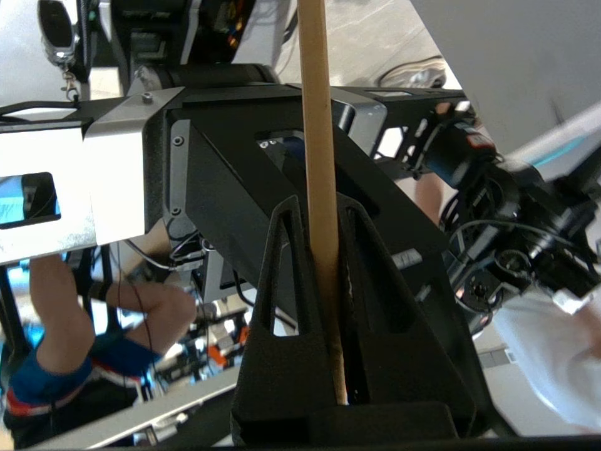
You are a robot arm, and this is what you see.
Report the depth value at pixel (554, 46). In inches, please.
Approximately 6.0 in.

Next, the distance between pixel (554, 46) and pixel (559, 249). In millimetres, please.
About 436 mm apart.

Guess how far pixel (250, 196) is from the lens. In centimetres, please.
Around 33.2 cm.

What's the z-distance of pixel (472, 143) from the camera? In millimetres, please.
Around 571 mm.

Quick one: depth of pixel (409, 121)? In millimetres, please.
It's roughly 575 mm from the lens.

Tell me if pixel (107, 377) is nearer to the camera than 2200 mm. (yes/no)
Yes

